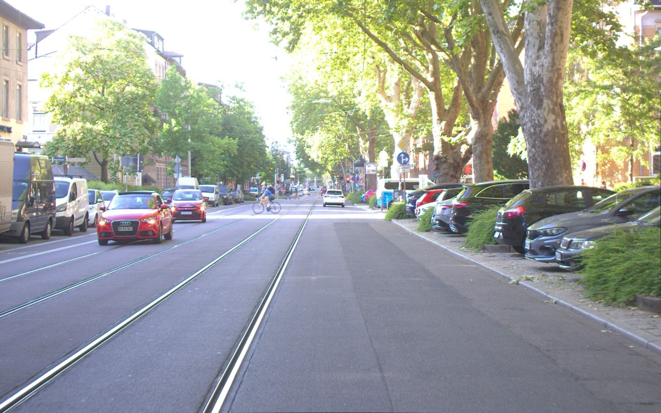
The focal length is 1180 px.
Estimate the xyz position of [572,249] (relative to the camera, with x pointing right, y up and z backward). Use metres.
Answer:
(3.77, -0.72, -18.21)

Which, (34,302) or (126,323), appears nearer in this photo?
(126,323)

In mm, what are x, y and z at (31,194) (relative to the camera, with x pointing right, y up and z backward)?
(-9153, 221, -36346)

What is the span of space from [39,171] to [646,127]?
33.8 meters

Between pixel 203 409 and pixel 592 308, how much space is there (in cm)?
774

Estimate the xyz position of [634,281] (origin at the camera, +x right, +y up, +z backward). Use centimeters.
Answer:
(377, -97, -1452)

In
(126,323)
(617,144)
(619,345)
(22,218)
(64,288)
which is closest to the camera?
(619,345)

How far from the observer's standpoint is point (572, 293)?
54.9ft

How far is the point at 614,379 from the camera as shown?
31.3 ft

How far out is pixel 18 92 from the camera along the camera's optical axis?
5764 centimetres

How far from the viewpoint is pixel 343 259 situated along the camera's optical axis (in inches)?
971

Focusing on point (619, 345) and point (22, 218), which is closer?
point (619, 345)

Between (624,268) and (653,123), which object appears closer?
(624,268)

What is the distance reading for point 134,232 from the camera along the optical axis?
3199cm

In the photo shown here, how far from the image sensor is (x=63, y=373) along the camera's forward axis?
9.63 m

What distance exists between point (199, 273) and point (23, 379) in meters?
11.4

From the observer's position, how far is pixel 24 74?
192 feet

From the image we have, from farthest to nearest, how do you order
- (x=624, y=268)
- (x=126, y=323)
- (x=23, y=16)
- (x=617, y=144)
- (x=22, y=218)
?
(x=617, y=144) → (x=23, y=16) → (x=22, y=218) → (x=624, y=268) → (x=126, y=323)

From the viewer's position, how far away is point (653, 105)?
65.1m

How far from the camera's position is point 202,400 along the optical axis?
8.46 m

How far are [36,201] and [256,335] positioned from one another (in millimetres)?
24102

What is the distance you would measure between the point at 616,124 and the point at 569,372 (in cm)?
5439

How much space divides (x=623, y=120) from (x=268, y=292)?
45.1 meters
